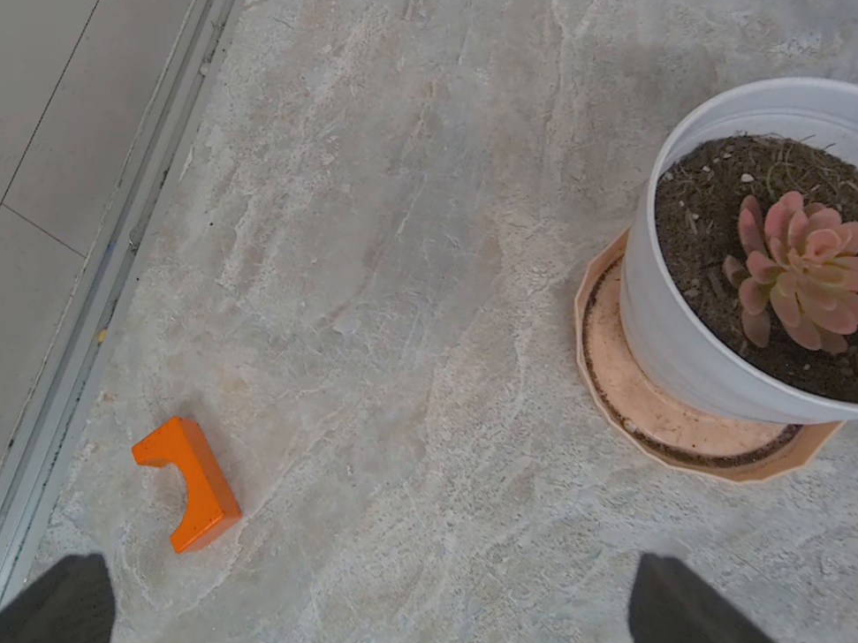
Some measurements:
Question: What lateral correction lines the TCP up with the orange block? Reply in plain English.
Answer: Around 4.0 inches to the left.

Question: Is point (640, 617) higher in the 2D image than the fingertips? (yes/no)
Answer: No.

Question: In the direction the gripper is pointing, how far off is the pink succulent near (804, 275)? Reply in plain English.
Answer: 5.8 inches along the approach axis.

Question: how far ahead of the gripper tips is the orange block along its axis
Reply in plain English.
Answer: 6.8 inches.

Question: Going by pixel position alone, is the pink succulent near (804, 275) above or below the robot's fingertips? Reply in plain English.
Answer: The pink succulent near (804, 275) appears above the robot's fingertips in the camera image.

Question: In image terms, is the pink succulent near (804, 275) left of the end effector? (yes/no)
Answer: No

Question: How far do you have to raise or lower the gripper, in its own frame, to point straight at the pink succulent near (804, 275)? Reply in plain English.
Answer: Move the gripper 1.3 inches down.

